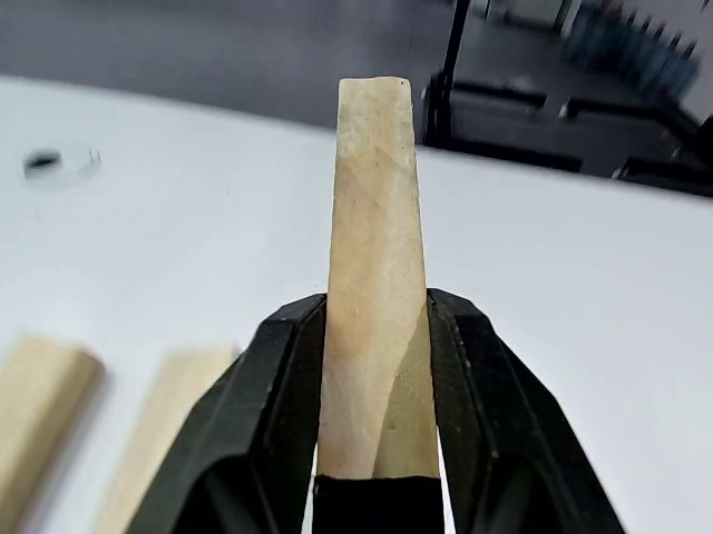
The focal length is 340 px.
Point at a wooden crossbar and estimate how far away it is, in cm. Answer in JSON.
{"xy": [374, 223], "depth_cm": 10.8}
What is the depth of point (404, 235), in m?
0.106
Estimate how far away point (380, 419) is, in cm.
8.1
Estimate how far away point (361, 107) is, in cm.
13.0
